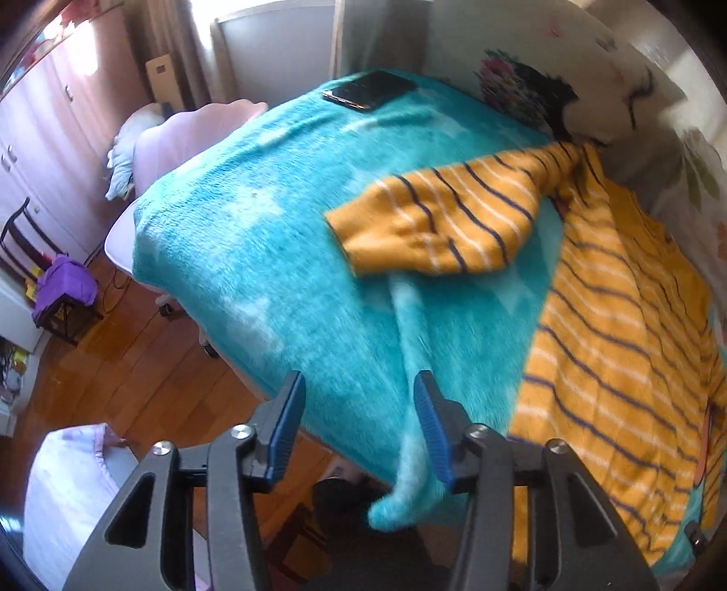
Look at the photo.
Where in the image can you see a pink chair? (191, 132)
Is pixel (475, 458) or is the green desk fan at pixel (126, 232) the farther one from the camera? not in frame
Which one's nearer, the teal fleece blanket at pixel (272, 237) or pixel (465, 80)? the teal fleece blanket at pixel (272, 237)
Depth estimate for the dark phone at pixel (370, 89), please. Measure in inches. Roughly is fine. 13 inches
